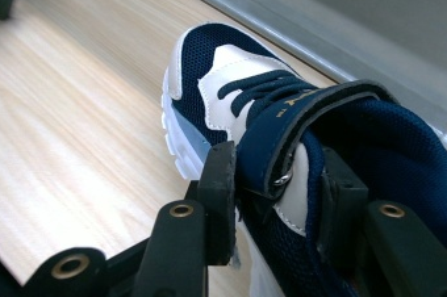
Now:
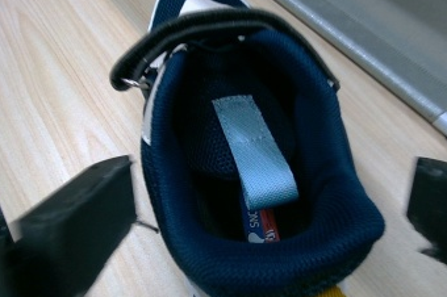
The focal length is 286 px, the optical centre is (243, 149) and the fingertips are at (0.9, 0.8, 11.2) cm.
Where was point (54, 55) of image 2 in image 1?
[55, 132]
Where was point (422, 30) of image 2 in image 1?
[407, 57]
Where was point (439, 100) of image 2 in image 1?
[438, 122]
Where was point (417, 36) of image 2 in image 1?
[404, 62]
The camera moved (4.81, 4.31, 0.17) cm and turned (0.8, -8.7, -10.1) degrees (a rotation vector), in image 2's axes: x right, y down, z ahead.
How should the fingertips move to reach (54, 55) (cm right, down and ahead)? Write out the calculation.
Match in image 1: (55, 132)
Lens distortion: small
Corrected for the turn = (55, 132) rotated by (-0.8, 8.7, 10.1) degrees = (117, 111)
Shift in x = 117 − 54 = 63 px
Pixels from centre = 117 − 243 = -126 px
Depth = (focal length × move right − pixels from centre × move ahead) ÷ shift = (286 × 4.81 − (-126) × 0.17) ÷ 63 = (1375.66 − (-21.42)) ÷ 63 = 1397.08 ÷ 63 = 22.2 cm
Right of the camera = (x − centre x) × depth ÷ focal length = (54 − 243) × 22.2 ÷ 286 = -14.7 cm
Down from the camera = (y − centre y) × depth ÷ focal length = (55 − 149) × 22.2 ÷ 286 = -7.3 cm
From the fingertips = (right, down, depth) − fingertips = (-14.7, -7.3, 22.2) − (0.9, 0.8, 11.2) = (-15.6, -8.1, 11.0) cm
Between the fingers? no
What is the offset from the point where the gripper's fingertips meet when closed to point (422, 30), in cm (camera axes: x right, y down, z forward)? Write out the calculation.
Match in image 1: (407, 57)
Lens distortion: small
Corrected for the turn = (407, 57) rotated by (-0.8, 8.7, 10.1) degrees = (485, 89)
Shift in x = 485 − 422 = 63 px
Pixels from centre = 485 − 243 = 242 px
Depth = (focal length × move right − pixels from centre × move ahead) ÷ shift = (286 × 4.81 − 242 × 0.17) ÷ 63 = (1375.66 − 41.14) ÷ 63 = 1334.52 ÷ 63 = 21.2 cm
Right of the camera ≈ 13.4 cm
Down from the camera ≈ -8.9 cm
From the fingertips = (right, down, depth) − fingertips = (13.4, -8.9, 21.2) − (0.9, 0.8, 11.2) = (12.5, -9.7, 10.0) cm
Between the fingers? no
